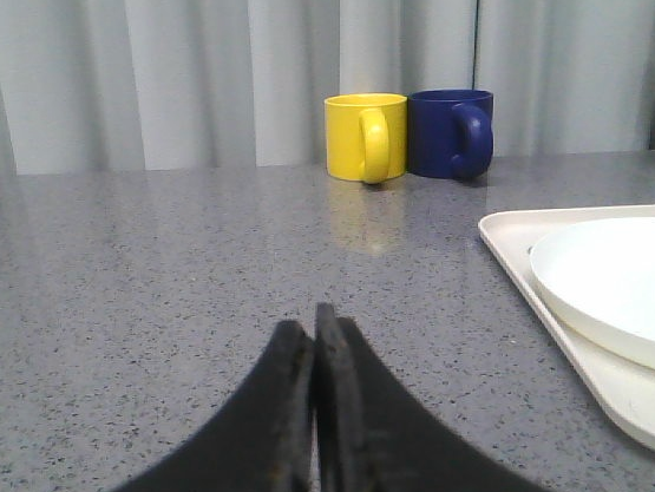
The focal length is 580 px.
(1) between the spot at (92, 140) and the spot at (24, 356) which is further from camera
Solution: The spot at (92, 140)
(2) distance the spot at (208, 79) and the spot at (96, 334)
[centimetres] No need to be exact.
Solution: Approximately 42 cm
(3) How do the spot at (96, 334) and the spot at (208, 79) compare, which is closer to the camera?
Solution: The spot at (96, 334)
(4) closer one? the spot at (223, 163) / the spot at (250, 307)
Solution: The spot at (250, 307)
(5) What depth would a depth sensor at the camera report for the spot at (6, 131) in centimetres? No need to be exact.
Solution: Approximately 67 cm
